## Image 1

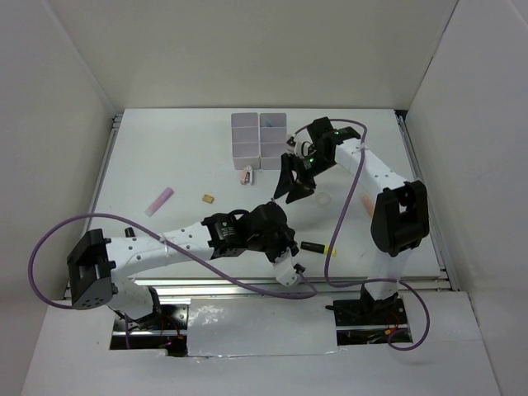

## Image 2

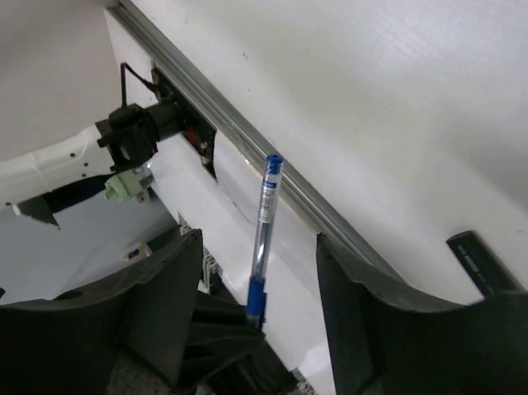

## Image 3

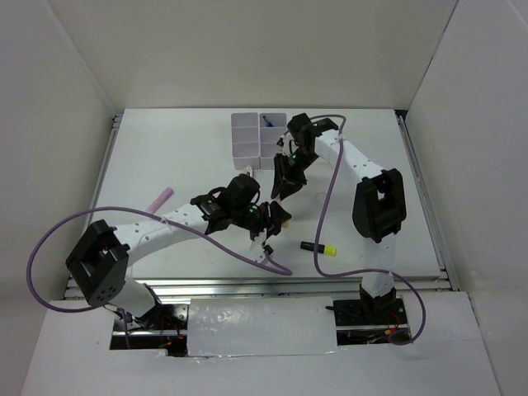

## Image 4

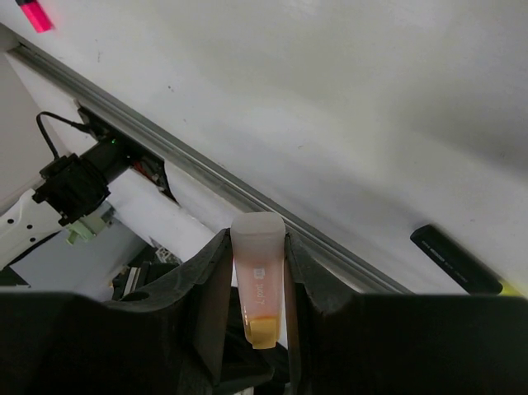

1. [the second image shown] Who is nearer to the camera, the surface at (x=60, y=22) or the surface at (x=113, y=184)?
The surface at (x=60, y=22) is in front.
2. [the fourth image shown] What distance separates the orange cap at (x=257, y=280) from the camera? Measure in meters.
Around 0.157m.
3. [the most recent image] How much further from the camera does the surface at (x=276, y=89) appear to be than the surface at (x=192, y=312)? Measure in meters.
Approximately 0.187m.
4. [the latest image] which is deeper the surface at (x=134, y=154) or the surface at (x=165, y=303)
It's the surface at (x=134, y=154).
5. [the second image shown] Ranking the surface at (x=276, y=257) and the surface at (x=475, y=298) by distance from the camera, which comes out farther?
It's the surface at (x=276, y=257).
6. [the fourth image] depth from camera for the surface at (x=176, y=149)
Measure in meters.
The camera is 0.456m from the surface at (x=176, y=149).
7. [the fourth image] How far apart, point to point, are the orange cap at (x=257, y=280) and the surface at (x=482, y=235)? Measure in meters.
Looks like 0.181m.
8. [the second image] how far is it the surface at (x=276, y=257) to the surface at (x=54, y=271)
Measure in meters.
Around 2.729m.
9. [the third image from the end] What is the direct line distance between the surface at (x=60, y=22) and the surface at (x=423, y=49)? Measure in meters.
Roughly 0.685m in a straight line.
